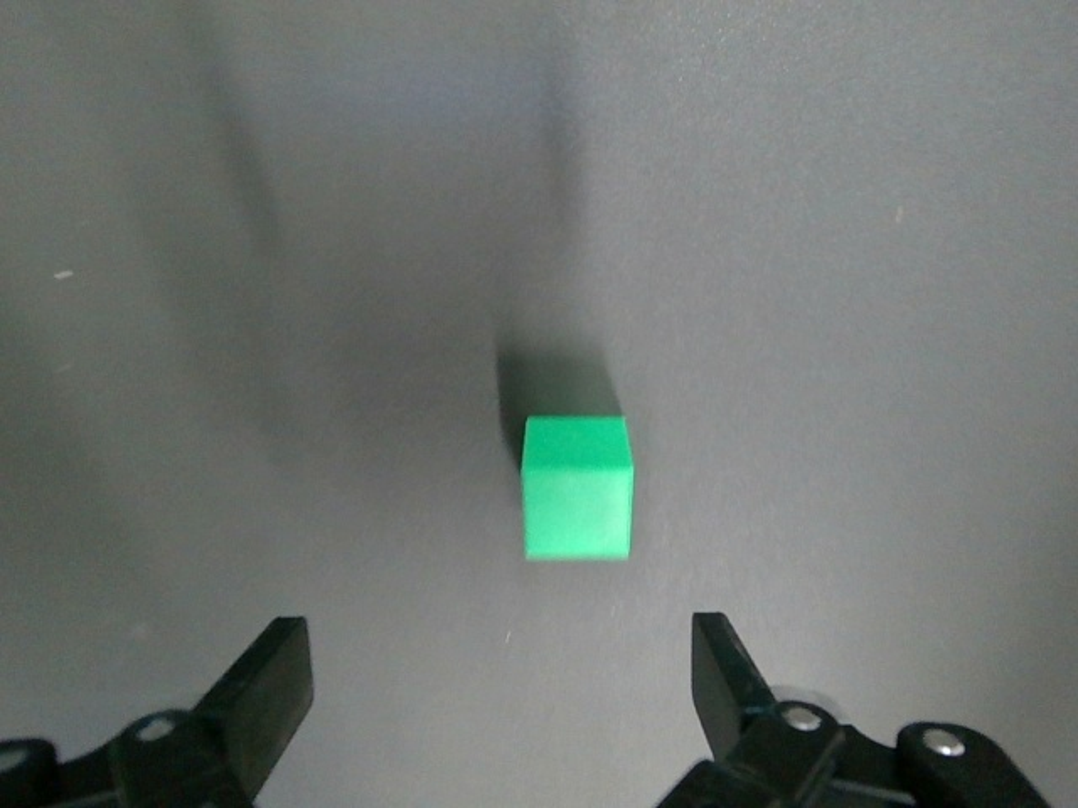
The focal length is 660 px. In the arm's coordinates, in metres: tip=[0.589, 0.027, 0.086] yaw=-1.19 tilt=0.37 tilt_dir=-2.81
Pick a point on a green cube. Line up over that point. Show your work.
Green cube: at (576, 487)
Going straight down, the gripper lands at: (519, 472)
Gap right in the picture ≈ 0.021 m
Gap up in the picture ≈ 0.014 m (measured parallel to the ground, though from here the point appears below the landing spot)
Picture right, in the arm's axes = (cos(yaw), sin(yaw)) = (cos(-1.19), sin(-1.19)) = (0.372, -0.928)
Picture up, in the arm's axes = (-sin(yaw), cos(yaw)) = (0.928, 0.372)
Move = gap right × picture right + gap up × picture up = 0.021 × (0.372, -0.928) + 0.014 × (0.928, 0.372) = (0.021, -0.014) m
New position = tip + move = (0.589, 0.027) + (0.021, -0.014) = (0.610, 0.013) m
Length of the move = √(0.021² + (-0.014)²) = 0.025 m
Lined up before the move (within 0.02 m)? 0.025 ≥ 0.02, so no
